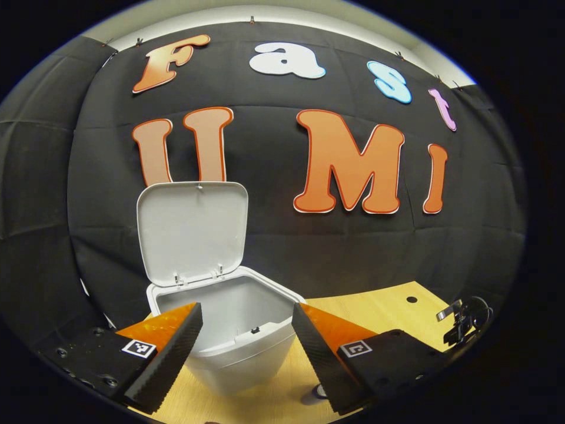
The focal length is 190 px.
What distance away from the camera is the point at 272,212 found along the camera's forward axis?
50.7cm

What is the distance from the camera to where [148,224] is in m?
0.231

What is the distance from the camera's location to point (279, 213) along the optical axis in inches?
20.06

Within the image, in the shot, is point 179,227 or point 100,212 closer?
point 179,227

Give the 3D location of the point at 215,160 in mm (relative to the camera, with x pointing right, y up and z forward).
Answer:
(-162, 148, 431)

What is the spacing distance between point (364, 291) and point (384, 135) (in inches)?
24.39

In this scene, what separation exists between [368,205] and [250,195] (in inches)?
13.94

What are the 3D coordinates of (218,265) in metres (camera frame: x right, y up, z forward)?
(-0.129, -0.125, 0.354)

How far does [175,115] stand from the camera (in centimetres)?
41.4

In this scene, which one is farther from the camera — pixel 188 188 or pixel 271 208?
pixel 271 208

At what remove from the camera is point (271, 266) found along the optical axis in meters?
0.548

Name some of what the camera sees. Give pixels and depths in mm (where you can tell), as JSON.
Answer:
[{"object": "bin", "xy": [246, 347], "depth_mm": 168}, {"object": "metal clip", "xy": [464, 318]}]

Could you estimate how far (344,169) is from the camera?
1.636 ft

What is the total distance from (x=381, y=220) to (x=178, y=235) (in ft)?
1.883

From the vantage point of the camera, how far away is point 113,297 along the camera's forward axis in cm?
45.5

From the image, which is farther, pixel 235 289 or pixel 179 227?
pixel 235 289

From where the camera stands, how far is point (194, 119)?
0.384 meters

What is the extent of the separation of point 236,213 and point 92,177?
548 millimetres
